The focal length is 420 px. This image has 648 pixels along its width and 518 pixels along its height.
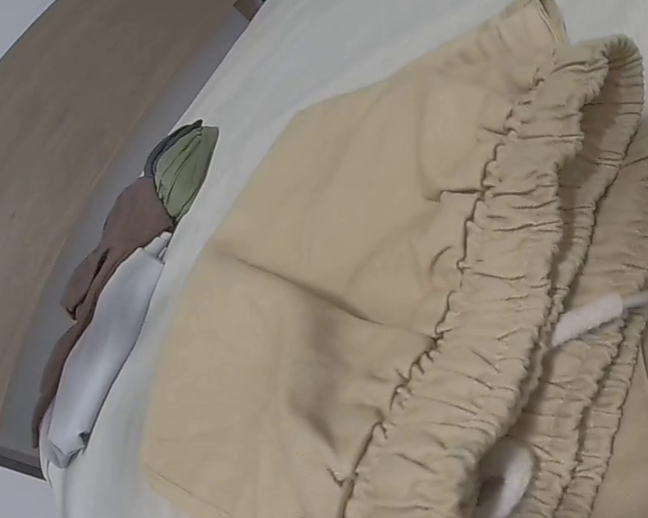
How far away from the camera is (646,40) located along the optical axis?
12.9 cm

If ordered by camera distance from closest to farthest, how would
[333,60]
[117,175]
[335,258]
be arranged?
[335,258] < [333,60] < [117,175]

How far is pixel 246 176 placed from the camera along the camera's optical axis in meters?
0.42

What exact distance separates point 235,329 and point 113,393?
1.187ft

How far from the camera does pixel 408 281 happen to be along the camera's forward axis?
131 millimetres

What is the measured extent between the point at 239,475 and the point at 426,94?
163 millimetres

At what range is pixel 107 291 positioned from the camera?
21.32 inches

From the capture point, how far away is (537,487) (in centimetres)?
7.6

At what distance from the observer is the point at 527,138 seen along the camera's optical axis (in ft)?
0.34

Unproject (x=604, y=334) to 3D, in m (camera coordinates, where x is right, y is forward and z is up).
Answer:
(0.064, 0.083, -0.017)

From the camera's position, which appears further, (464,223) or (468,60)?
(468,60)

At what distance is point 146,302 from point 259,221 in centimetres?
31.2

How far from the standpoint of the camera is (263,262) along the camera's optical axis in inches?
8.74

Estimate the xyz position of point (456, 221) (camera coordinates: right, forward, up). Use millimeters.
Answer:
(36, 116, 11)

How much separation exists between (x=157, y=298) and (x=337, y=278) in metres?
0.36

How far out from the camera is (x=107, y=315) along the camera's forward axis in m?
0.52

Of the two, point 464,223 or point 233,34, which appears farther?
point 233,34

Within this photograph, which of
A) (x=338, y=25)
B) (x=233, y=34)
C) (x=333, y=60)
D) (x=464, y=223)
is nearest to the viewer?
(x=464, y=223)

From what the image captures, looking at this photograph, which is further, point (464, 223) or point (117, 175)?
point (117, 175)

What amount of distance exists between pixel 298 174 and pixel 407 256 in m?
0.12

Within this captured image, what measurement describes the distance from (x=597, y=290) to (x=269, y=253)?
16.4 centimetres

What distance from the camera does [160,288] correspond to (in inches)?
19.29

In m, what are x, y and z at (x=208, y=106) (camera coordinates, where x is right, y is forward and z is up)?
(-0.240, 0.881, 0.298)
